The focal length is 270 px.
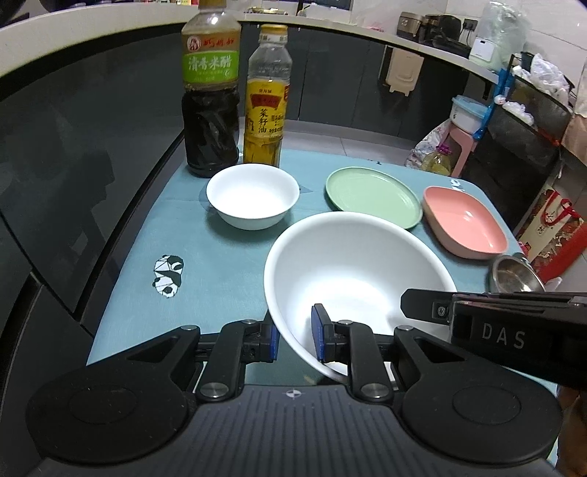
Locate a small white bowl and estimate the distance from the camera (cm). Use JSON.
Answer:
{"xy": [252, 195], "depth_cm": 34.0}

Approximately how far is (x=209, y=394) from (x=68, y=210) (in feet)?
1.19

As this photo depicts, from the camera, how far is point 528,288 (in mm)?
294

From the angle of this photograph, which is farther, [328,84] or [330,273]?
[328,84]

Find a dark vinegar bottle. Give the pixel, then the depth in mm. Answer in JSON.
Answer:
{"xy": [211, 95], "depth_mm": 300}

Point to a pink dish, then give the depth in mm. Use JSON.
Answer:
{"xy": [465, 220], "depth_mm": 387}

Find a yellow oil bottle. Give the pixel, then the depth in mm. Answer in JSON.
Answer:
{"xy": [266, 99], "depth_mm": 304}

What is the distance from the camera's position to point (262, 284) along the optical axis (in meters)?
0.27

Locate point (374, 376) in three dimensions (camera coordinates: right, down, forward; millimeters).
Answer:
(22, 35, 66)

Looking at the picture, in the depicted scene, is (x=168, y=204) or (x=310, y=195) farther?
(x=310, y=195)

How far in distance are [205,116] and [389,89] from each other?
1518 millimetres

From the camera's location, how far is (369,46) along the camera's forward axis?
4.037 feet

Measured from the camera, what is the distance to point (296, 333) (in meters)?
0.15

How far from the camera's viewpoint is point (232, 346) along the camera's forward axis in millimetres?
85

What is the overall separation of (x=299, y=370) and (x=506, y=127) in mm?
1090

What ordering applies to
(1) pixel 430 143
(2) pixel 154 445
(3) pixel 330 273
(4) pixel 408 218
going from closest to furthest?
(2) pixel 154 445, (3) pixel 330 273, (4) pixel 408 218, (1) pixel 430 143

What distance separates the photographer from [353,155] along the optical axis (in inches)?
61.99

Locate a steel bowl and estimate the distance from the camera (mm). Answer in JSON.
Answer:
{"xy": [513, 277], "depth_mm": 307}

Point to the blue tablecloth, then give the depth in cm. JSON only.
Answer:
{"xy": [227, 264], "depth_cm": 28.0}

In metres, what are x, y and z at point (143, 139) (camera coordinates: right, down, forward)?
(-0.308, -0.219, 0.476)

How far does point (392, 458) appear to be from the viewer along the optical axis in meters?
0.04

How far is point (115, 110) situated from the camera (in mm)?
344

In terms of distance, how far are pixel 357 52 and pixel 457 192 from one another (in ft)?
4.40
